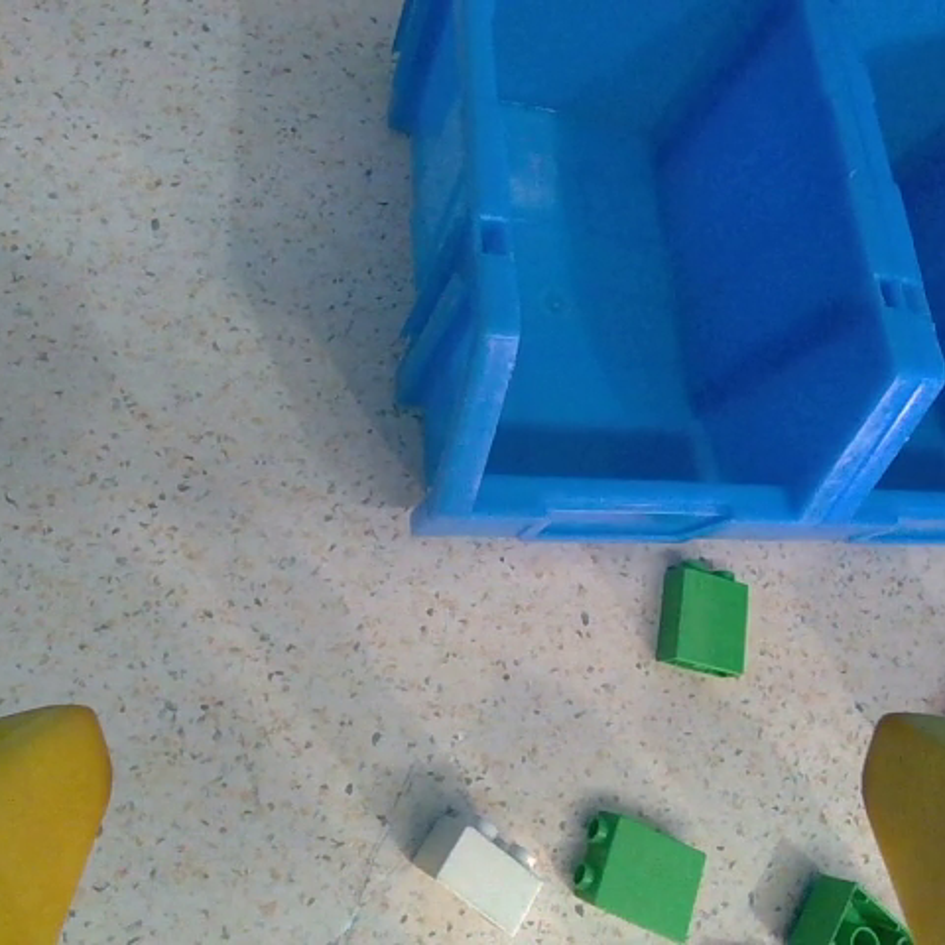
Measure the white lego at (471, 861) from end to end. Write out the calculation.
True size ≈ 4.1 cm
Edges: (430, 829), (530, 906)
Apparent size = √((530 − 430)² + (906 − 829)²) = 126 px
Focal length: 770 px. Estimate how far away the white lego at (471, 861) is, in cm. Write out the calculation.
Depth = focal length × true size / apparent size = 770 × 4.1 / 126 = 25.1 cm
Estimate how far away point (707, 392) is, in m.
0.343
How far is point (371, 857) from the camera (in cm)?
26.0
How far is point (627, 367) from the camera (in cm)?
34.9
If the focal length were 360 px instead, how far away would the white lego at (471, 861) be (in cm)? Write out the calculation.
Depth = focal length × true size / apparent size = 360 × 4.1 / 126 = 11.7 cm
